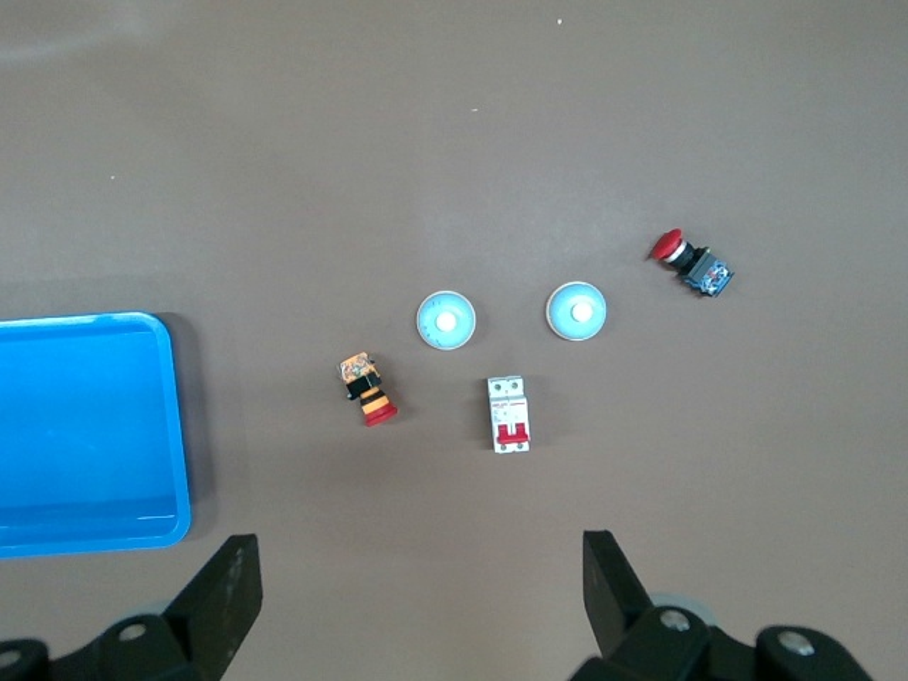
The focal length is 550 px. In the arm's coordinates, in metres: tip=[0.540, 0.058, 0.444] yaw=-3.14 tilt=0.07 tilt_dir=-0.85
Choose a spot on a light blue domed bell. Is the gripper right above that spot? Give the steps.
Light blue domed bell: pixel (575, 308)
Where the gripper would land: (461, 369)
Error right in the image ≈ 0.119 m
Error up in the image ≈ 0.067 m
Image right, in the arm's axes = (cos(yaw), sin(yaw)) = (cos(-3.14), sin(-3.14)) = (-1.000, -0.002)
Image up, in the arm's axes = (-sin(yaw), cos(yaw)) = (0.002, -1.000)
Move = error right * image right + error up * image up = 0.119 * (-1.000, -0.002) + 0.067 * (0.002, -1.000) = (-0.119, -0.067) m
Target = tip + move = (0.540, 0.058) + (-0.119, -0.067) = (0.421, -0.009) m
Length of the move = sqrt((-0.119)^2 + (-0.067)^2) = 0.137 m
Lined up (within 0.02 m)? 0.137 >= 0.02, so no
